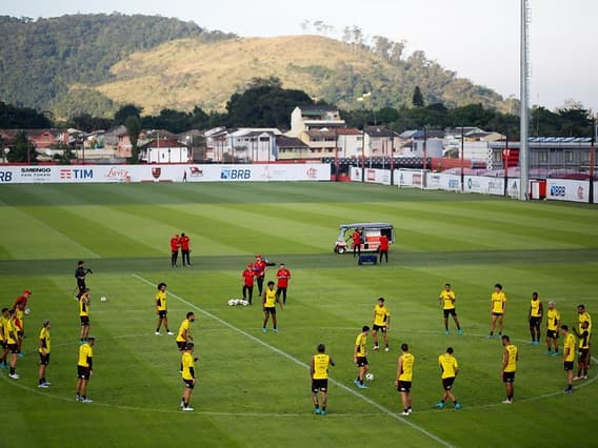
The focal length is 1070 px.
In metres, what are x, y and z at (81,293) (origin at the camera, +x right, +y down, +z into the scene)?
(-6.89, 2.22, 34.06)

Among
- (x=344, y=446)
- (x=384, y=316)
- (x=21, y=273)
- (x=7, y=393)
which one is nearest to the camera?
(x=344, y=446)

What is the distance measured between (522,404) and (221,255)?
104ft

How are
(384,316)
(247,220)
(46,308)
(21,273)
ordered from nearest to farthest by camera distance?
(384,316) < (46,308) < (21,273) < (247,220)

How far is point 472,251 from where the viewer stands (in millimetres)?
56402

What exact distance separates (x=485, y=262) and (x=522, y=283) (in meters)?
7.01

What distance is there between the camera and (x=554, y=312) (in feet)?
101

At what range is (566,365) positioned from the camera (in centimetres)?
2676

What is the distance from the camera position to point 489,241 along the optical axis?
202ft

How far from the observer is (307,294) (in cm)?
4191

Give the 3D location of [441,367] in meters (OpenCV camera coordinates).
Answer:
(3.29, 3.32, 24.77)

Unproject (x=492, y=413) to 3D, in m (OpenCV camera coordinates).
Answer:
(4.41, 4.34, 24.50)

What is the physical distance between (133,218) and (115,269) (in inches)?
1080

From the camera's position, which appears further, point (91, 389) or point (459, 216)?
point (459, 216)

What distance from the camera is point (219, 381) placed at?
27727 mm

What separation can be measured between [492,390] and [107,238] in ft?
135

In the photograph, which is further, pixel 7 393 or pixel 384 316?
pixel 384 316

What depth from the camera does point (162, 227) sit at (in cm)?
7010

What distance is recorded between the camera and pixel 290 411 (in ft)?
81.5

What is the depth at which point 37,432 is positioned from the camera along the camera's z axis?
23116 mm

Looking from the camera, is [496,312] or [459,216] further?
[459,216]

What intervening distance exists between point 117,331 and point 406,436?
1416 centimetres

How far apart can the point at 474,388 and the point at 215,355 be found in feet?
25.6
